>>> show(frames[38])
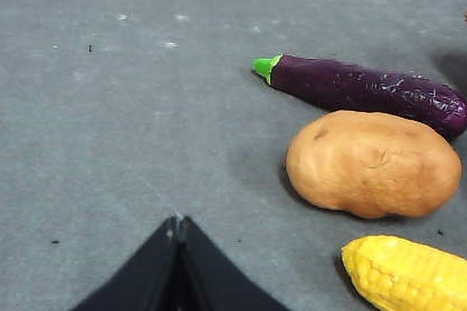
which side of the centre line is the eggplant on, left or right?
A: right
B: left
A: right
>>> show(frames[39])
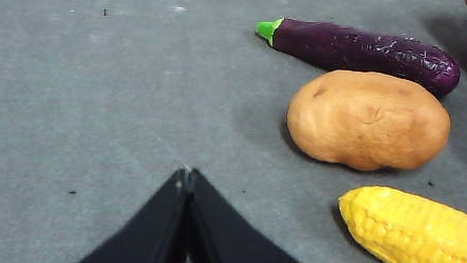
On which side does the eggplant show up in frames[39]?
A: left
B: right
B: right
